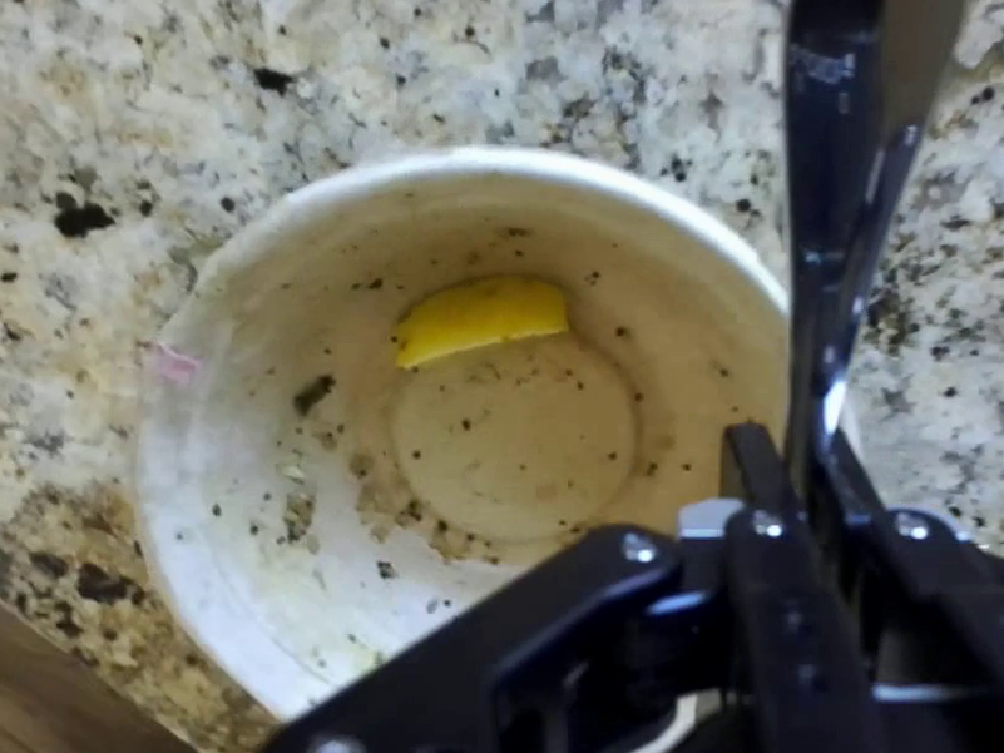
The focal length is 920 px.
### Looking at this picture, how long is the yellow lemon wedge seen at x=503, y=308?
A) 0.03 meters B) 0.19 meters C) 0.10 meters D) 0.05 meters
D

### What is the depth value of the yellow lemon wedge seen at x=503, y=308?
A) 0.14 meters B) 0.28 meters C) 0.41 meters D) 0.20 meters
B

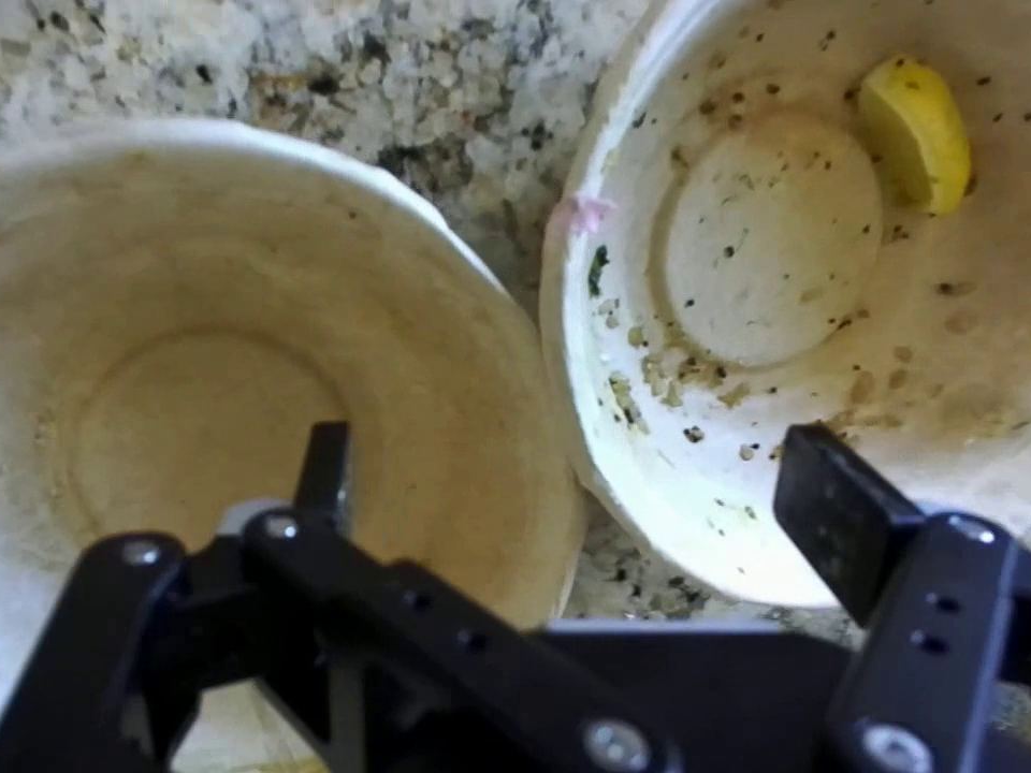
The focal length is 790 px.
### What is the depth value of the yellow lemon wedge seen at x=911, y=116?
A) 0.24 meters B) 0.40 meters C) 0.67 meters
A

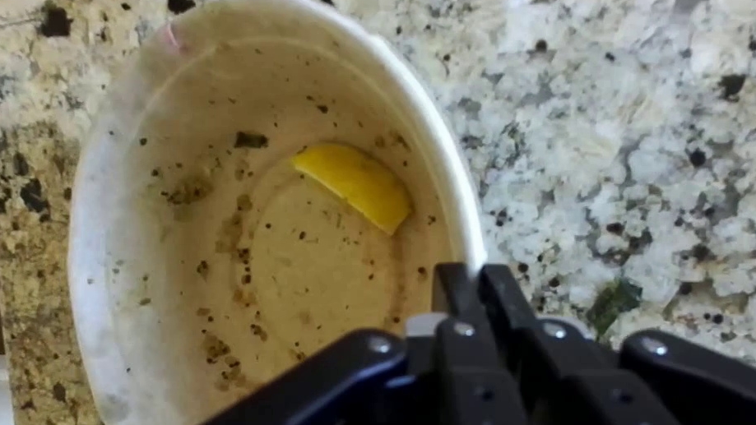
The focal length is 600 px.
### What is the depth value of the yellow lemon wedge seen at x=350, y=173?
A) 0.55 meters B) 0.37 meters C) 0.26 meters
C

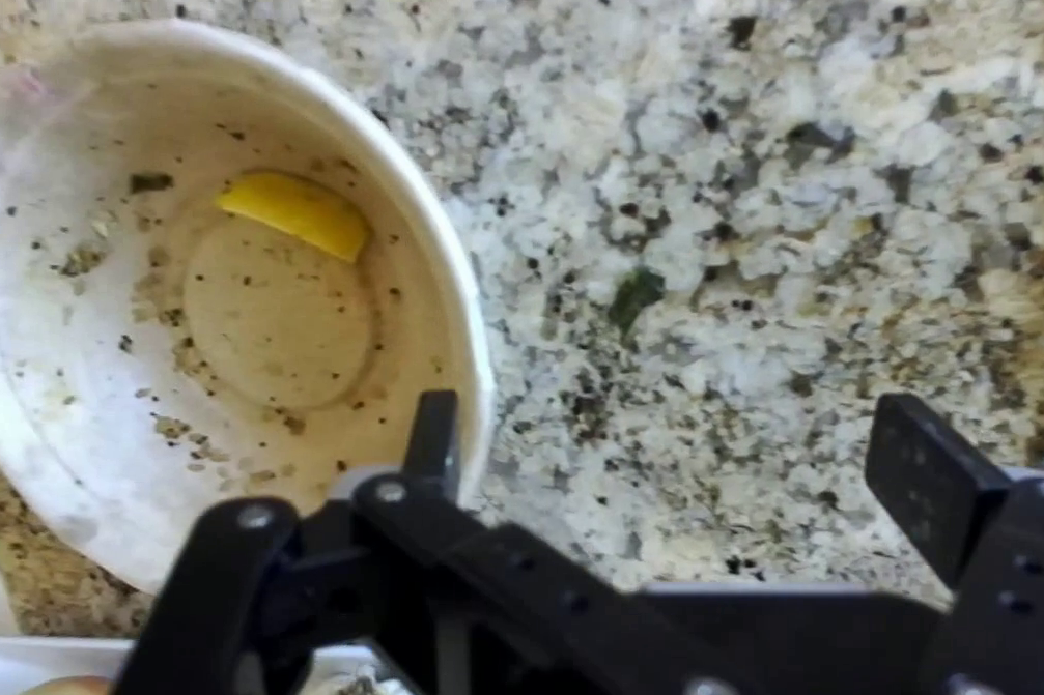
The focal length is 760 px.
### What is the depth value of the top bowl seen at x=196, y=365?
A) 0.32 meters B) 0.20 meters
A

